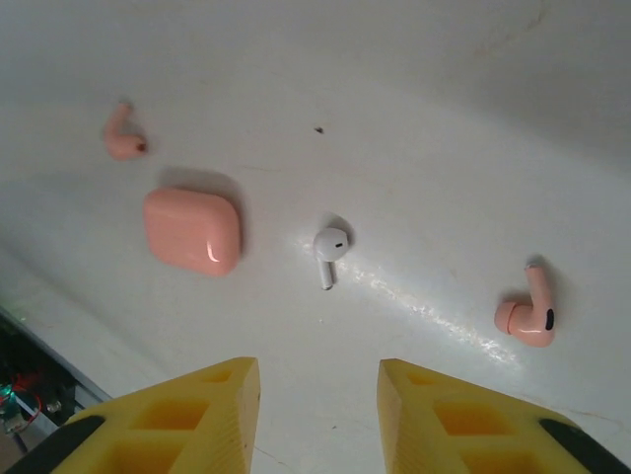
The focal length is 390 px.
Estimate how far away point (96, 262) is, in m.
0.279
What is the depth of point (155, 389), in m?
0.073
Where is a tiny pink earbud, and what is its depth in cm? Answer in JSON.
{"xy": [528, 323], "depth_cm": 14.6}
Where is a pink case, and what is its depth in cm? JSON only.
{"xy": [193, 234], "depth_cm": 20.0}
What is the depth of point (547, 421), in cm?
6.2
